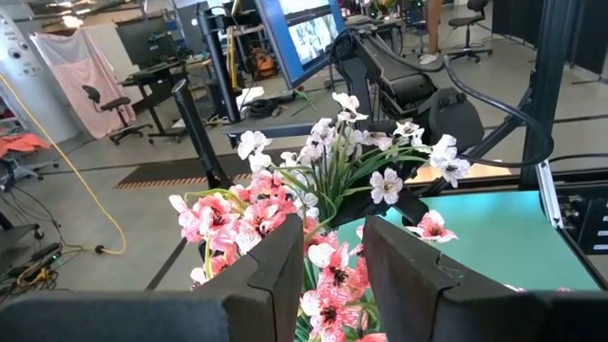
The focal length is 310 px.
> Left or right: which way must the jaws travel to line up with the pink blossoms at pixel (237, 214)? Use a full sentence.
Aligning the TCP with the pink blossoms at pixel (237, 214) requires a shift to the left.
> With 20 cm more along my pointing direction, would I still be short of the pink blossoms at pixel (237, 214)?
no
